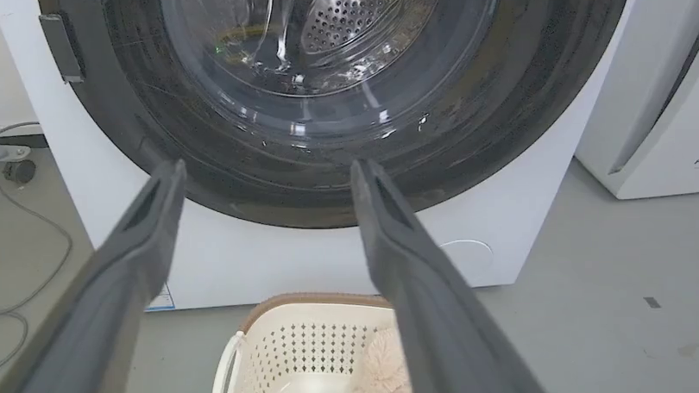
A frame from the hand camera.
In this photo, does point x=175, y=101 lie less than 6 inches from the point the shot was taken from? no
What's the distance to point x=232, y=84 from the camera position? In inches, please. The depth is 16.8 inches.
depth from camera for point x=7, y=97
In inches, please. Somewhere near 33.6 inches.
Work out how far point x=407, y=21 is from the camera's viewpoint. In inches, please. Point x=407, y=21 sits about 17.3 inches away.
